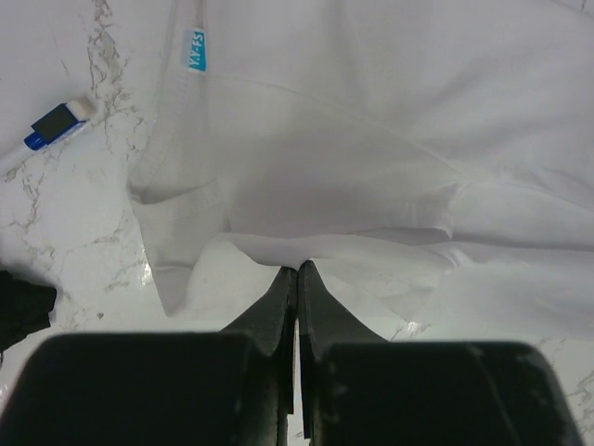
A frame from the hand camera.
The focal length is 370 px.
Check which of the small blue-and-white marker seen at (58, 122) and pixel (472, 325) is farther from the camera. Tell me briefly.
Pixel (472, 325).
camera to pixel (303, 177) distance pls
No need to be exact. Tell me briefly.
About 25 cm from the camera.
Which object has the greater depth, pixel (170, 428) or pixel (87, 85)? Tell me briefly.
The farther one is pixel (87, 85).
Distance from camera: which is greater, pixel (323, 364) or pixel (52, 277)? Tell me briefly.
Pixel (52, 277) is further.
Distance, the small blue-and-white marker seen at (58, 122) to pixel (303, 177)? No need to be exact. Tell me briefly.
Just about 15 cm.
